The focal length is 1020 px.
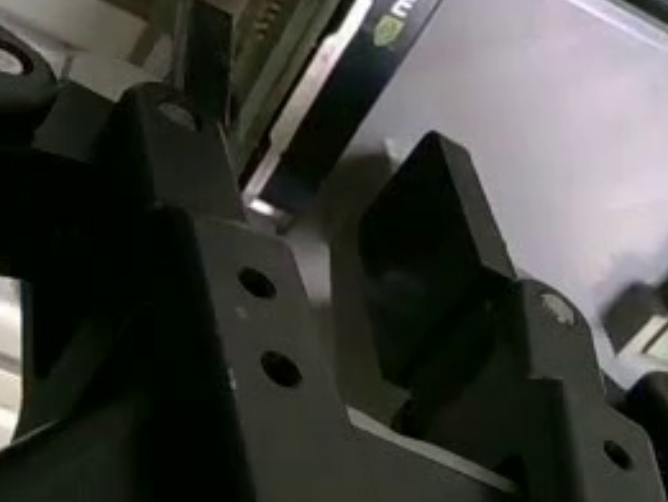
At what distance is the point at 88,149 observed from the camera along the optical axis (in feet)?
0.35

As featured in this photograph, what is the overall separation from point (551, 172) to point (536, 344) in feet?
0.45

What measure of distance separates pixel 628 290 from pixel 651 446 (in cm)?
17.3

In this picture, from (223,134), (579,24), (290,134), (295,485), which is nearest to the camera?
(295,485)

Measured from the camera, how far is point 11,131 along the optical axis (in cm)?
10.3

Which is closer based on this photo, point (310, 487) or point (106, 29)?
point (310, 487)

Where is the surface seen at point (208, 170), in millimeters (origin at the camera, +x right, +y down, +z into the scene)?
(-13, -9, 106)

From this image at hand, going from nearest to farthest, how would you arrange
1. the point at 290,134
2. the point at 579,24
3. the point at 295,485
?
1. the point at 295,485
2. the point at 290,134
3. the point at 579,24

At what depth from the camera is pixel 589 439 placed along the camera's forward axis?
0.10m

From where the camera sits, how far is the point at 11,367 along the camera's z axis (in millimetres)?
287

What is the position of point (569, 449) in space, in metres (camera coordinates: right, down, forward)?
(0.021, 0.018, 0.094)

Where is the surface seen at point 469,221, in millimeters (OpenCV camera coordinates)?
(18, -4, 137)

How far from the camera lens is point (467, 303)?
13.0 centimetres

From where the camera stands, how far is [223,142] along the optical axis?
0.374ft

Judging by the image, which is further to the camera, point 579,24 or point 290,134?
point 579,24

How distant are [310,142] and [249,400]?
0.08 m

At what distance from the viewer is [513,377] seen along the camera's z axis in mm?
112

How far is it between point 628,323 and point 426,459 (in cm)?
19.0

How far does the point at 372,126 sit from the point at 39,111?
13.8cm

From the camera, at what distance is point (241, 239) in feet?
0.31

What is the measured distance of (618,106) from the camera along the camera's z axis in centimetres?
23.6

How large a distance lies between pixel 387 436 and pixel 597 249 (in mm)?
180
